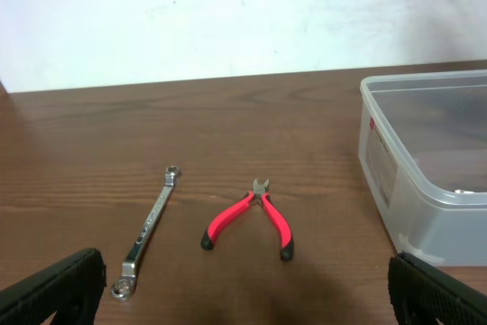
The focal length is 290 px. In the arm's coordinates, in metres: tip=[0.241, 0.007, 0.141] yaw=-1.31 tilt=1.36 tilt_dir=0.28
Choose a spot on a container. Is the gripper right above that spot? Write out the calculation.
Container: at (446, 134)
Where the gripper would land: below the picture
Offset right in the picture ≈ 0.239 m
Offset up in the picture ≈ 0.250 m
Picture right, in the arm's axes = (cos(yaw), sin(yaw)) = (cos(-1.31), sin(-1.31)) = (0.258, -0.966)
Picture up, in the arm's axes = (-sin(yaw), cos(yaw)) = (0.966, 0.258)
Move = offset right · picture right + offset up · picture up = 0.239 · (0.258, -0.966) + 0.250 · (0.966, 0.258) = (0.303, -0.166) m
Goal = tip + move = (0.241, 0.007) + (0.303, -0.166) = (0.544, -0.159) m
Distance to move = √(0.303² + (-0.166)²) = 0.345 m
Lined up (within 0.02 m)? 0.345 ≥ 0.02, so no
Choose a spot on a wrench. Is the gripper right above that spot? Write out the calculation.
Wrench: at (124, 287)
Where the gripper would land: below the picture
Offset right in the picture ≈ -0.119 m
Offset up in the picture ≈ 0.079 m
Picture right, in the arm's axes = (cos(yaw), sin(yaw)) = (cos(-1.31), sin(-1.31)) = (0.258, -0.966)
Picture up, in the arm's axes = (-sin(yaw), cos(yaw)) = (0.966, 0.258)
Move = offset right · picture right + offset up · picture up = -0.119 · (0.258, -0.966) + 0.079 · (0.966, 0.258) = (0.046, 0.135) m
Goal = tip + move = (0.241, 0.007) + (0.046, 0.135) = (0.287, 0.142) m
Distance to move = √(0.046² + 0.135²) = 0.143 m
Lined up (within 0.02 m)? 0.143 ≥ 0.02, so no
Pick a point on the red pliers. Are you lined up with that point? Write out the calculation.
Red pliers: at (258, 194)
Where the gripper would land: below the picture
Offset right in the picture ≈ 0.002 m
Offset up in the picture ≈ 0.184 m
Picture right, in the arm's axes = (cos(yaw), sin(yaw)) = (cos(-1.31), sin(-1.31)) = (0.258, -0.966)
Picture up, in the arm's axes = (-sin(yaw), cos(yaw)) = (0.966, 0.258)
Move = offset right · picture right + offset up · picture up = 0.002 · (0.258, -0.966) + 0.184 · (0.966, 0.258) = (0.178, 0.046) m
Goal = tip + move = (0.241, 0.007) + (0.178, 0.046) = (0.419, 0.053) m
Distance to move = √(0.178² + 0.046²) = 0.184 m
Lined up (within 0.02 m)? 0.184 ≥ 0.02, so no
